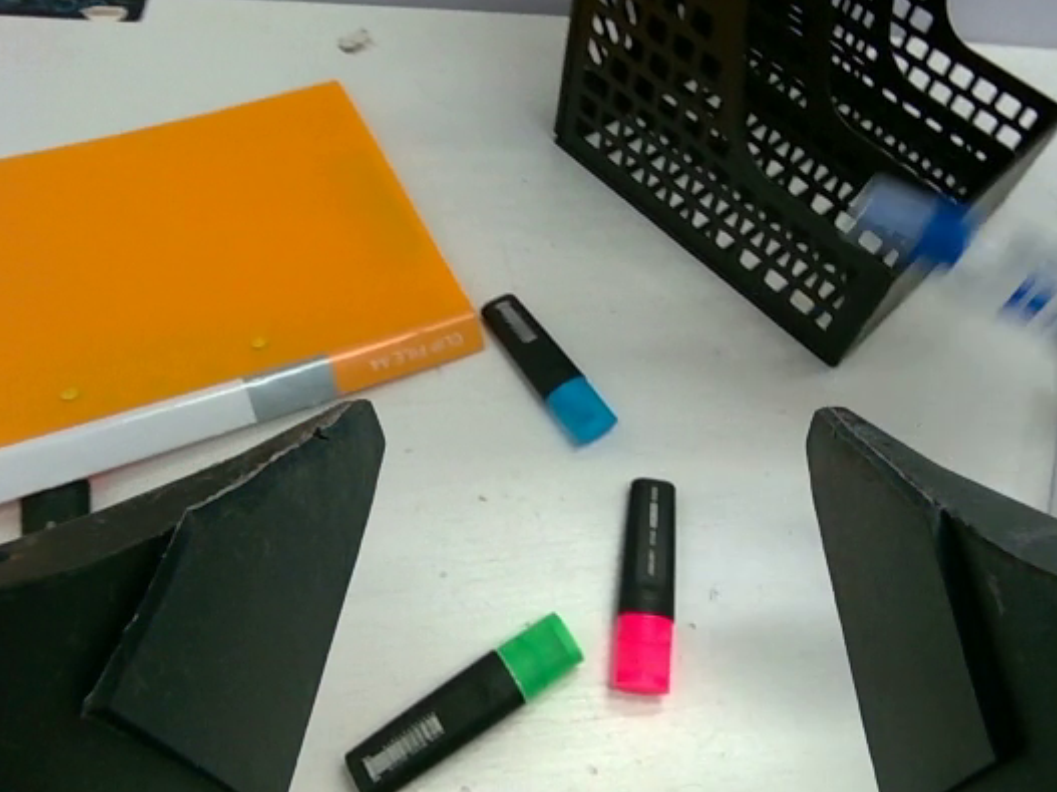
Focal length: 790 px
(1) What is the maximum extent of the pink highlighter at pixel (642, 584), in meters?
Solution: 0.105
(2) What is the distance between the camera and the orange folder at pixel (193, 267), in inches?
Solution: 17.2
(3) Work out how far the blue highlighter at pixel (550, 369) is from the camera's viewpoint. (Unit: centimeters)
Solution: 43.8
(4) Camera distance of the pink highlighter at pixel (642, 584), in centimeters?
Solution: 37.5
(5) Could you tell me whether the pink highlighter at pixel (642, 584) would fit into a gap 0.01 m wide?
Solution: No.
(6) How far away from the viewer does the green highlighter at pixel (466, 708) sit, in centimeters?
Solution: 33.1
